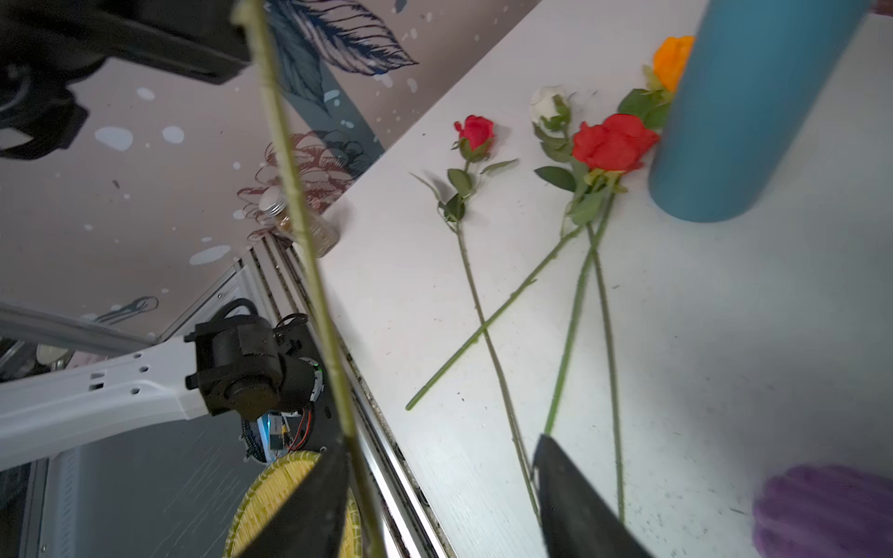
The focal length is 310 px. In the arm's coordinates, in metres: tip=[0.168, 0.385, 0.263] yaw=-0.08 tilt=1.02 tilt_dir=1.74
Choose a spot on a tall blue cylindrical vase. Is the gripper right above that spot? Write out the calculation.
Tall blue cylindrical vase: at (767, 51)
Spot straight below the gripper: (541, 456)
Error right in the image ≈ 0.186 m
Error up in the image ≈ 0.200 m
Image right, in the arm's axes = (cos(yaw), sin(yaw)) = (cos(-0.08), sin(-0.08)) = (0.997, -0.080)
Image up, in the arm's axes = (-sin(yaw), cos(yaw)) = (0.080, 0.997)
Move = error right * image right + error up * image up = 0.186 * (0.997, -0.080) + 0.200 * (0.080, 0.997) = (0.201, 0.185) m
New position = tip + move = (0.168, 0.385) + (0.201, 0.185) = (0.369, 0.570) m
Distance to move = sqrt(0.201^2 + 0.185^2) = 0.273 m
Lined up (within 0.02 m)? 0.273 >= 0.02, so no
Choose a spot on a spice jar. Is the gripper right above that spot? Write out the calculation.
Spice jar: at (274, 206)
Spot straight below the gripper: (541, 456)
Error right in the image ≈ -0.303 m
Error up in the image ≈ 0.289 m
Image right, in the arm's axes = (cos(yaw), sin(yaw)) = (cos(-0.08), sin(-0.08)) = (0.997, -0.080)
Image up, in the arm's axes = (-sin(yaw), cos(yaw)) = (0.080, 0.997)
Move = error right * image right + error up * image up = -0.303 * (0.997, -0.080) + 0.289 * (0.080, 0.997) = (-0.279, 0.312) m
New position = tip + move = (0.168, 0.385) + (-0.279, 0.312) = (-0.111, 0.697) m
Distance to move = sqrt((-0.279)^2 + 0.312^2) = 0.419 m
Lined up (within 0.02 m)? 0.419 >= 0.02, so no
